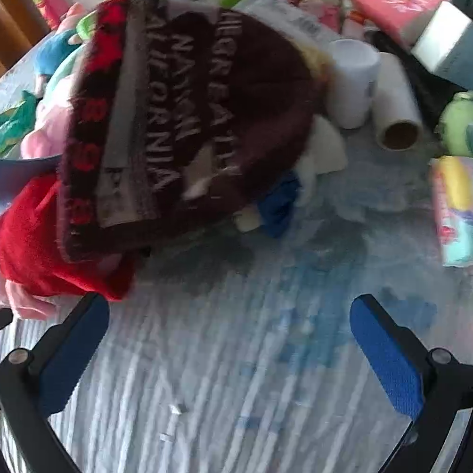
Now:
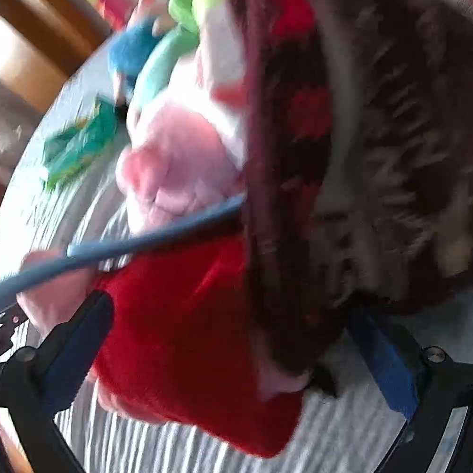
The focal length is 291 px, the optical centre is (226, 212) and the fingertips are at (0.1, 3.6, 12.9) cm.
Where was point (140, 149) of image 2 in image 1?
[36, 133]
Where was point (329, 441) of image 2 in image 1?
[151, 348]
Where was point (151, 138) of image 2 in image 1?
[43, 126]
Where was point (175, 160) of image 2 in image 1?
[55, 140]
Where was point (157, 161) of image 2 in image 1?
[45, 141]
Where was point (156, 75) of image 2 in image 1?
[58, 80]
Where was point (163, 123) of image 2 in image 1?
[50, 117]
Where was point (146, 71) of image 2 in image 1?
[55, 75]
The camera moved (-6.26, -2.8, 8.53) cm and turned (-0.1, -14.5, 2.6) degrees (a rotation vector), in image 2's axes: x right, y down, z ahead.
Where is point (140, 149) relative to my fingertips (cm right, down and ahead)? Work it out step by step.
Match in image 1: (36, 133)
Lens distortion: too large to triangulate
Depth ~ 16.4 cm
Right of the camera ~ -5.1 cm
Down from the camera ~ -3.7 cm
From the fingertips = (right, down, depth) - fingertips = (-5.1, -3.7, 16.4) - (0.1, 3.6, 12.9) = (-5.2, -7.3, 3.5) cm
Would the fingertips close on that exact spot? no
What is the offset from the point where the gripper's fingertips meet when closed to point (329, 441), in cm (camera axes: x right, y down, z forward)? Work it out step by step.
Match in image 1: (151, 348)
Lens distortion: too large to triangulate
Depth ~ 12.3 cm
Right of the camera ~ 6.1 cm
Down from the camera ~ 13.5 cm
From the fingertips = (right, down, depth) - fingertips = (6.1, 13.5, 12.3) - (0.1, 3.6, 12.9) = (6.0, 9.9, -0.6) cm
Would the fingertips close on that exact spot? no
